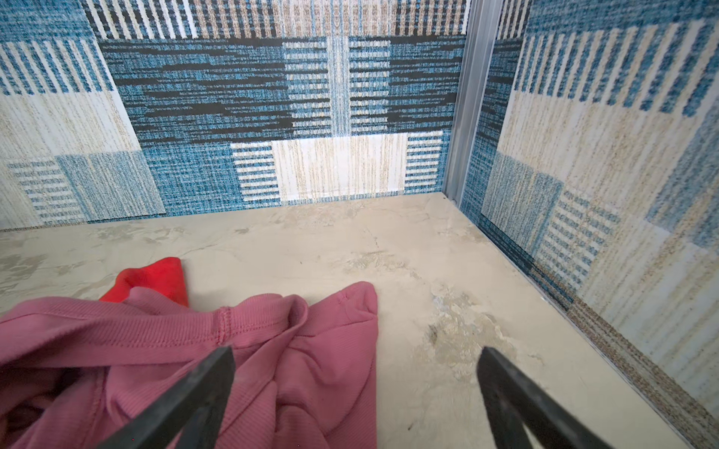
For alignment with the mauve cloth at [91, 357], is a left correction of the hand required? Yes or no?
Yes.
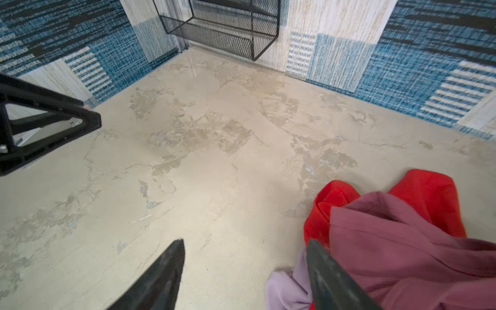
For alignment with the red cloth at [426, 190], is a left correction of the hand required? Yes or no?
No.
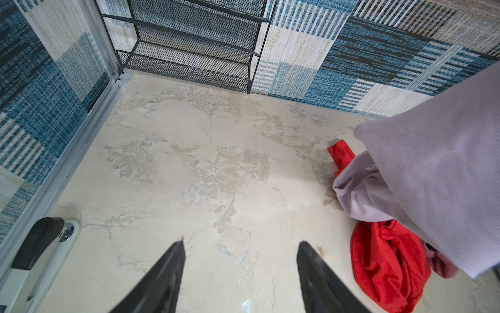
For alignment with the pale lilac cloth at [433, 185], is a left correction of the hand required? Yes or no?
No.
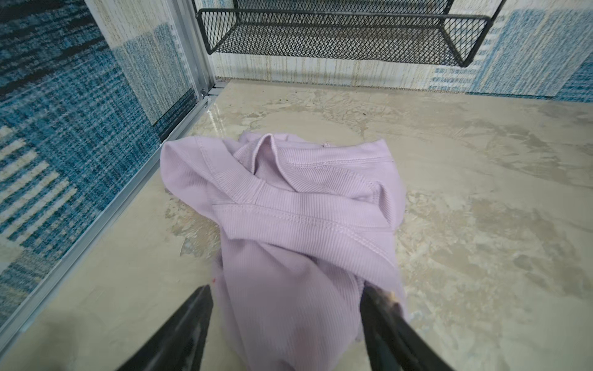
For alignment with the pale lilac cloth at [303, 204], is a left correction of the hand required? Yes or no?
No.
